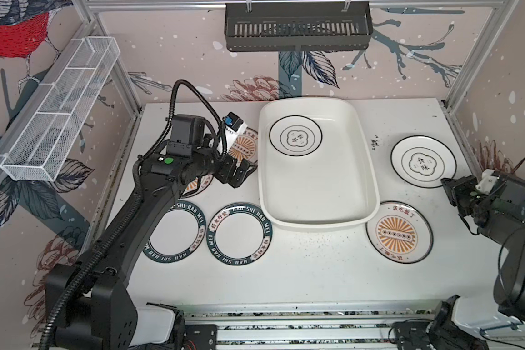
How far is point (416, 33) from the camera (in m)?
1.06
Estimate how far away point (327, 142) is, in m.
1.11
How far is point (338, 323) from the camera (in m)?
0.78
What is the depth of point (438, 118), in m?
1.20
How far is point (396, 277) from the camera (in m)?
0.85
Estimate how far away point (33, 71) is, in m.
0.79
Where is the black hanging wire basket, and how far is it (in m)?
(248, 27), 0.956 m
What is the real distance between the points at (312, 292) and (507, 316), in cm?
45.2
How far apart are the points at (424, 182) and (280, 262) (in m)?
0.46
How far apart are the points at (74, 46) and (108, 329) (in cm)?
75.7
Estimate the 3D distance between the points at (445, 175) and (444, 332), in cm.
40.4
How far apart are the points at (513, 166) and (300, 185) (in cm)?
61.3
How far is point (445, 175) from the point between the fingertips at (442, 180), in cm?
1.9
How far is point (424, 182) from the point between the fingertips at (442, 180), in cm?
5.0
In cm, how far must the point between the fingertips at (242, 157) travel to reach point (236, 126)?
13.7
